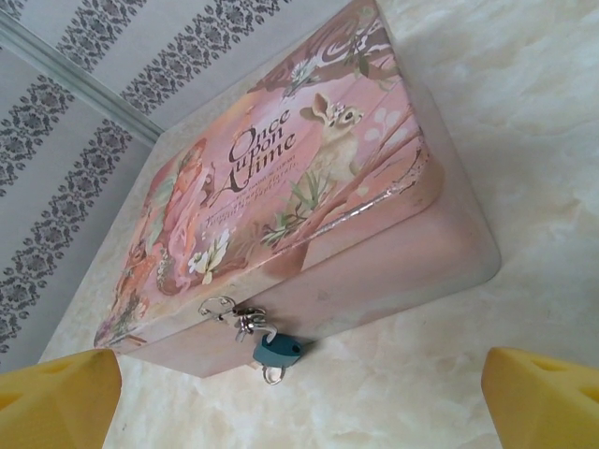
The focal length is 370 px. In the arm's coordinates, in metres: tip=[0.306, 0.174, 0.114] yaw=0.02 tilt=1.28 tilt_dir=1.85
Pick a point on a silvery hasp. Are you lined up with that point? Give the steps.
Silvery hasp: pixel (229, 310)
Going straight down, the gripper lands at: (466, 437)
Gap right in the picture ≈ -0.074 m
Gap up in the picture ≈ 0.057 m
Picture right, in the arm's axes = (cos(yaw), sin(yaw)) = (cos(0.02), sin(0.02)) = (1.000, 0.020)
Picture up, in the arm's axes = (-sin(yaw), cos(yaw)) = (-0.020, 1.000)
Move = gap right × picture right + gap up × picture up = -0.074 × (1.000, 0.020) + 0.057 × (-0.020, 1.000) = (-0.075, 0.056) m
Target = tip + move = (0.306, 0.174) + (-0.075, 0.056) = (0.231, 0.230) m
Distance to move = √((-0.075)² + 0.056²) = 0.094 m
Lined up (within 0.02 m)? 0.094 ≥ 0.02, so no
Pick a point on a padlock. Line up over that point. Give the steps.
Padlock: pixel (278, 352)
Going straight down, the gripper lands at: (466, 437)
Gap right in the picture ≈ -0.084 m
Gap up in the picture ≈ 0.054 m
Picture right, in the arm's axes = (cos(yaw), sin(yaw)) = (cos(0.02), sin(0.02)) = (1.000, 0.020)
Picture up, in the arm's axes = (-sin(yaw), cos(yaw)) = (-0.020, 1.000)
Move = gap right × picture right + gap up × picture up = -0.084 × (1.000, 0.020) + 0.054 × (-0.020, 1.000) = (-0.085, 0.052) m
Target = tip + move = (0.306, 0.174) + (-0.085, 0.052) = (0.221, 0.226) m
Distance to move = √((-0.085)² + 0.052²) = 0.100 m
Lined up before moving (within 0.02 m)? 0.100 ≥ 0.02, so no
